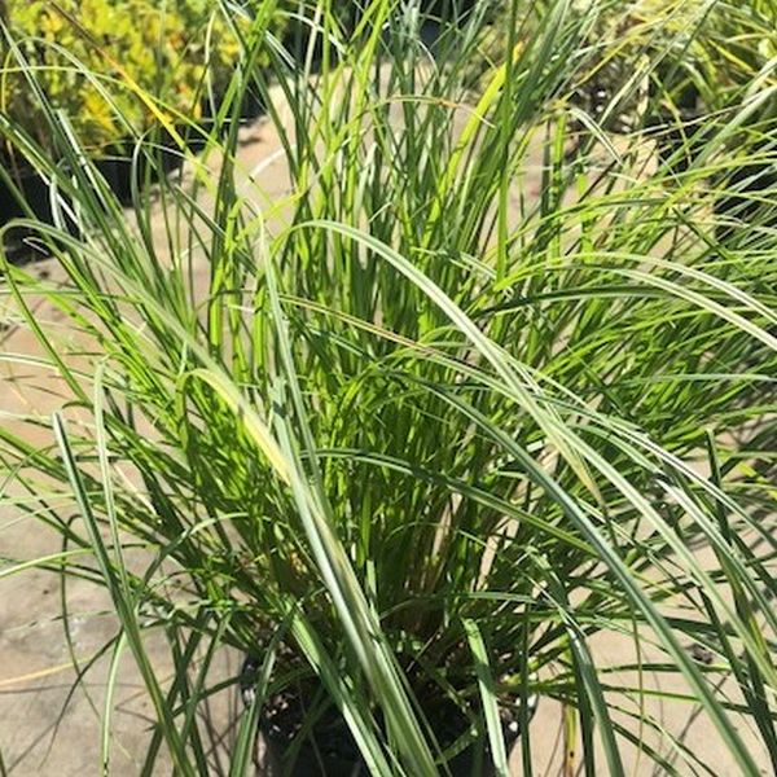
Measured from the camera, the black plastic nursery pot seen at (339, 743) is 98.5 centimeters away.
